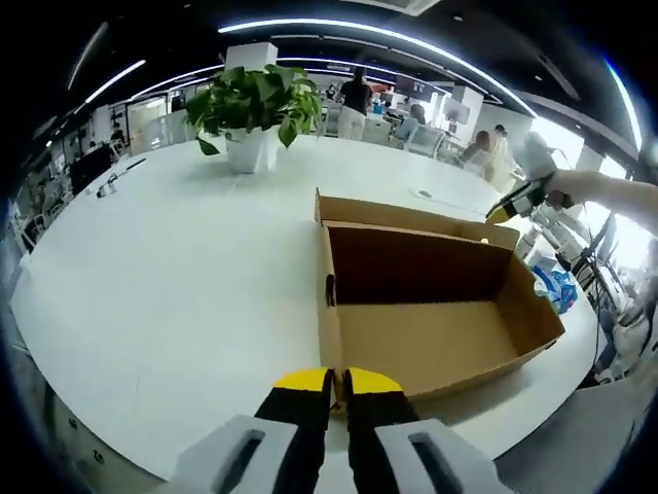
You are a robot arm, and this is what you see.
Distance from camera: which is greater, the spot at (360, 226) or the spot at (321, 83)?
The spot at (321, 83) is further away.

Does the spot at (449, 181) appear deeper in the image than the spot at (360, 112)? Return a boolean.
False

Of the spot at (352, 153) and the spot at (403, 387), which sits deeper in the scene?
The spot at (352, 153) lies farther out.

Estimate depth: the spot at (453, 121).
It's about 263.4 cm away.

